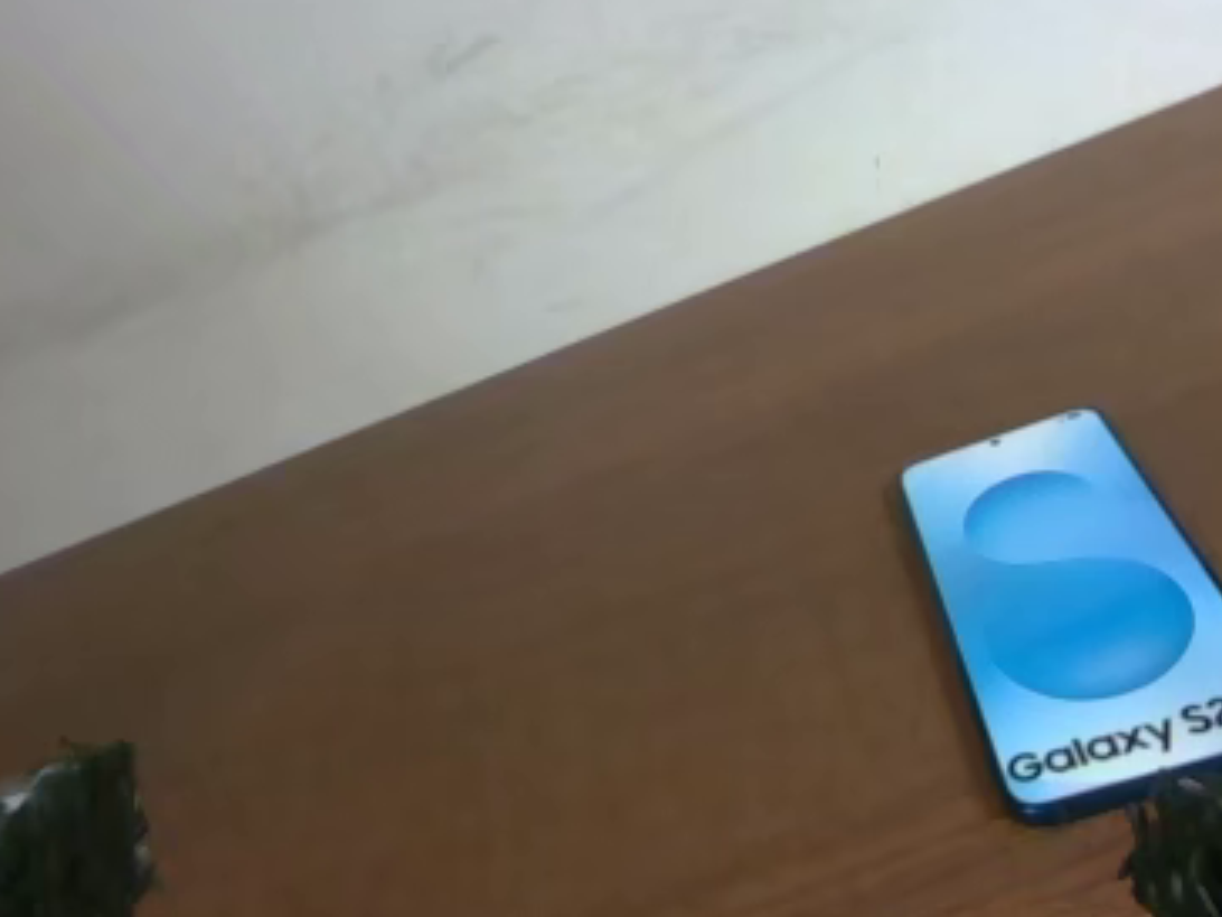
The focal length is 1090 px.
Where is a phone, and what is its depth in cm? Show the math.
Pixel: (1126, 683)
Edge pixels: (962, 659), (1210, 574)
Size in the image = sqrt((1210 - 962)**2 + (659 - 574)**2) = 262 px
Actual size ~ 7.2 cm
Depth = focal length * actual size / size in the image = 1090 * 7.2 / 262 = 30.0 cm
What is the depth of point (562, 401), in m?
0.572
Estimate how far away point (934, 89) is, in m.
0.579
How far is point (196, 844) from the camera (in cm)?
38.8
